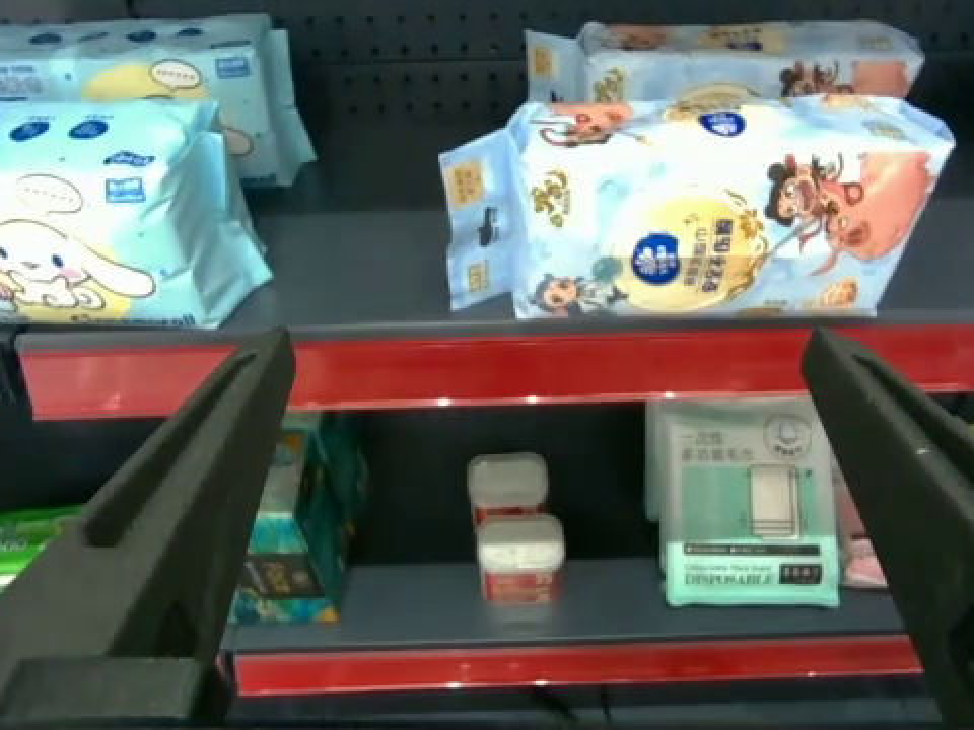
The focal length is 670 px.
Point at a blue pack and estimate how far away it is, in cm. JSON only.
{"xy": [47, 213], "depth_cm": 32.9}
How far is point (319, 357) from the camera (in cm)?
37.6
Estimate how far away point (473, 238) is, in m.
0.36
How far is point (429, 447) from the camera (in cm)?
81.4
